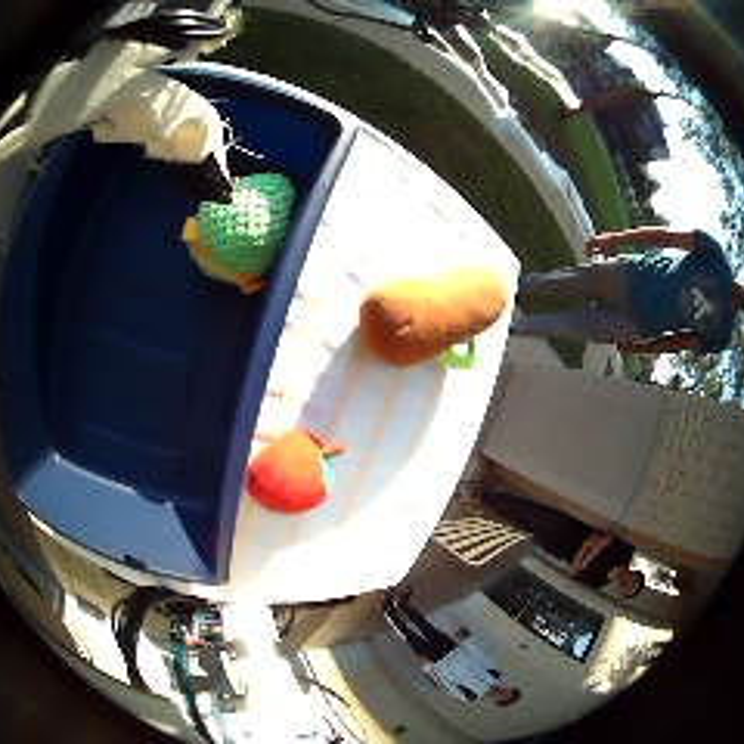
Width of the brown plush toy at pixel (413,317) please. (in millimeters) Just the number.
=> 69
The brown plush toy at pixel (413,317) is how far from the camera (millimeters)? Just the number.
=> 198
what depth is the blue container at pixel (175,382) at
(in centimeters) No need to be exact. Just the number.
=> 18
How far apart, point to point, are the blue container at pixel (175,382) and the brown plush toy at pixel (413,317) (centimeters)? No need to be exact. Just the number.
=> 23
